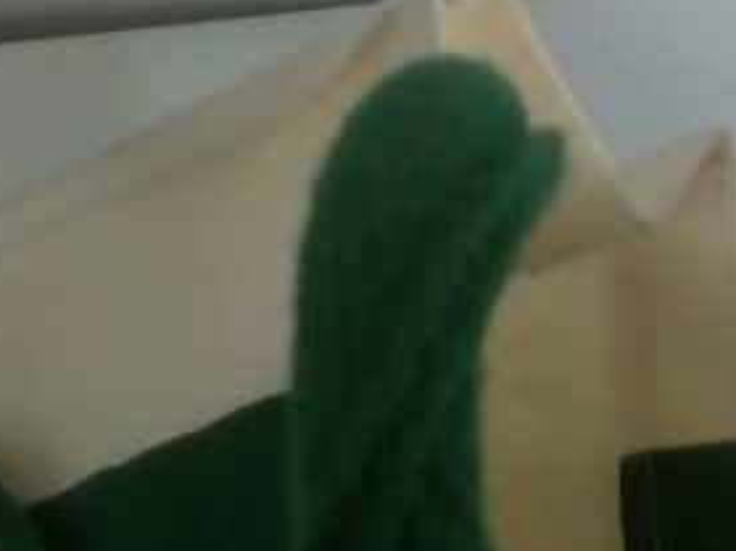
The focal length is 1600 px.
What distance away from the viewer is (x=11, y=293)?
481 mm

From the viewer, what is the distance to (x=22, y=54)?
1.758 ft

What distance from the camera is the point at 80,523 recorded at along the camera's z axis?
42.2 cm

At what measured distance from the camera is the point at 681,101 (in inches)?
22.72

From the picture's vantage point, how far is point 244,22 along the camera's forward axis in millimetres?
555

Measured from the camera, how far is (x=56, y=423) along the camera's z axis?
1.494ft

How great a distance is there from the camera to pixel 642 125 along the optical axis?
1.872 ft

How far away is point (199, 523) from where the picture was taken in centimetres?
39.5

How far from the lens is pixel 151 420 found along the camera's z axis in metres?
0.44
